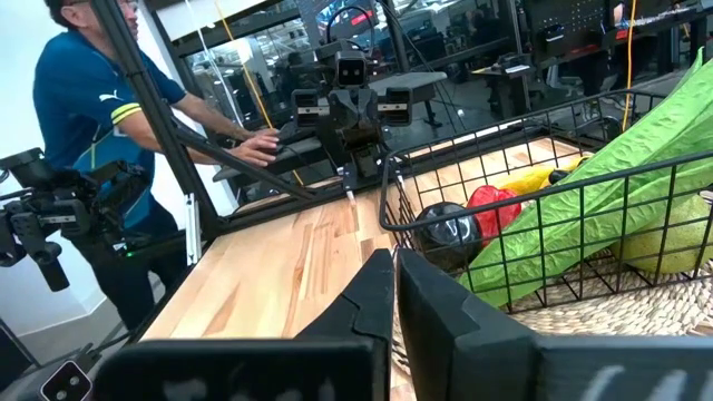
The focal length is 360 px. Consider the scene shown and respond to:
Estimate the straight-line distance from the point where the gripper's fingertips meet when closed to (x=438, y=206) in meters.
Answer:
0.232

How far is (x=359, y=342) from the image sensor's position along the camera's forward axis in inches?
1.36

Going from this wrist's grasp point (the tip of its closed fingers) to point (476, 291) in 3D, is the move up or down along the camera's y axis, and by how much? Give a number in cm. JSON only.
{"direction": "down", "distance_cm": 6.1}

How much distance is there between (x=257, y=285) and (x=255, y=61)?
140.09 inches

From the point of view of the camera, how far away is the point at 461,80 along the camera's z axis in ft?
11.614

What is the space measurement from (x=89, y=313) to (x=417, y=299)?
2595mm

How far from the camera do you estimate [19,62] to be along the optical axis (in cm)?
189.1

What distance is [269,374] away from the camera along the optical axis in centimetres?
3.5

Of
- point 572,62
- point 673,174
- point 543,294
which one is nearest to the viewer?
point 673,174

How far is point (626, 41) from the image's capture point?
7.127ft

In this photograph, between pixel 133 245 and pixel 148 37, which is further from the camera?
pixel 148 37

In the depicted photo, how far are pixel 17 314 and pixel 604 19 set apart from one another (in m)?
3.755

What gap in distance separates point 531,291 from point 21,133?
8.015 feet

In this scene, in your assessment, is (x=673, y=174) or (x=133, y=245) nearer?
(x=673, y=174)

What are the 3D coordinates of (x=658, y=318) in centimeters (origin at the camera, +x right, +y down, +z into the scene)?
(22.3, 8.9, 26.9)

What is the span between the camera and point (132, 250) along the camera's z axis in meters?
0.813

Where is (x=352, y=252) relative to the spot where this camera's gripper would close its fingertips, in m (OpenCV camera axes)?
(-0.027, 0.059, 0.424)

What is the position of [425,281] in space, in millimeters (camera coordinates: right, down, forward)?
(14, 18, 80)

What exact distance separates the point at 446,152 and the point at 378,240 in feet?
1.141

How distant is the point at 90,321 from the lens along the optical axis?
2.018 m

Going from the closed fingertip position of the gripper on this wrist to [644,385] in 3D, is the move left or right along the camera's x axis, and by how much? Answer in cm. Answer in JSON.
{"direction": "right", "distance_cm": 1.7}

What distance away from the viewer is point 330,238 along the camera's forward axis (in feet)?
1.964

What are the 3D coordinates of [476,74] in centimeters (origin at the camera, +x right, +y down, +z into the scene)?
(86.9, -97.5, 277.8)

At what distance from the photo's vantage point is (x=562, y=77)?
9.636 feet

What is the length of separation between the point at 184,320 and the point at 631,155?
542 millimetres

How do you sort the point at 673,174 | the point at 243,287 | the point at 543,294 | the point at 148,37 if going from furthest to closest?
the point at 148,37 → the point at 243,287 → the point at 543,294 → the point at 673,174

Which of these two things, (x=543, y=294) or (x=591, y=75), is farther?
(x=591, y=75)
